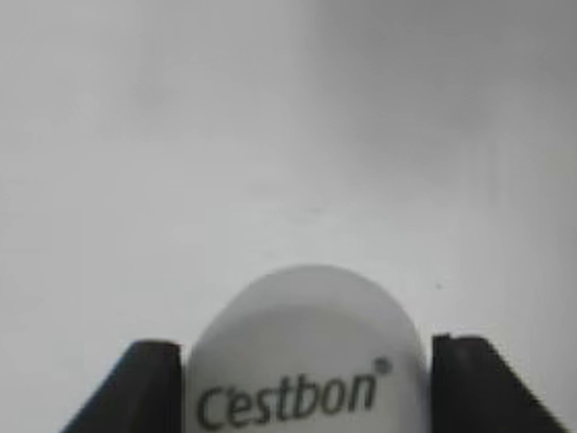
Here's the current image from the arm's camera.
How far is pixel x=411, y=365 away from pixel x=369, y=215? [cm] 6.2cm
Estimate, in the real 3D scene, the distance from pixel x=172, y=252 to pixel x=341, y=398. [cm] 7.6cm
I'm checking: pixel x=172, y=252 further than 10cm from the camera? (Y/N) Y
